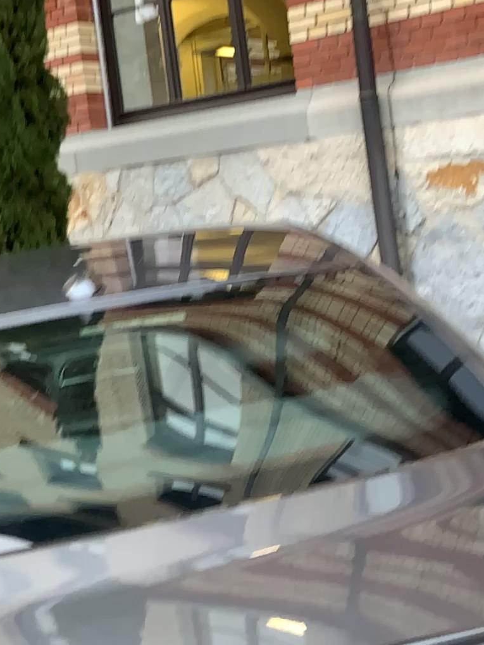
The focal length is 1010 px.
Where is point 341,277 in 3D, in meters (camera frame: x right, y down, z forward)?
(0.18, -0.08, 1.88)

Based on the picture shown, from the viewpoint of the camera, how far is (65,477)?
143 cm

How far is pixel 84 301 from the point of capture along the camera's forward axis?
1.86 meters

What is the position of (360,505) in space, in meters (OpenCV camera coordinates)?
(0.15, 0.23, 1.29)

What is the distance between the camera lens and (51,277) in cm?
196

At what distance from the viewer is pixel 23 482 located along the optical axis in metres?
1.45

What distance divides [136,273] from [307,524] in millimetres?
783

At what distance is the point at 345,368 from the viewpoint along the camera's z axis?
68.7 inches

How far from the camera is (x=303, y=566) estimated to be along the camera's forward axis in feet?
3.68

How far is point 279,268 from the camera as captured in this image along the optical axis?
6.17ft

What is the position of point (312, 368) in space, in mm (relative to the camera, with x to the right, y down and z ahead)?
(120, 77, 1752)

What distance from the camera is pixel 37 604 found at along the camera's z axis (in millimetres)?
1135

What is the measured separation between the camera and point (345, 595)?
3.55 feet
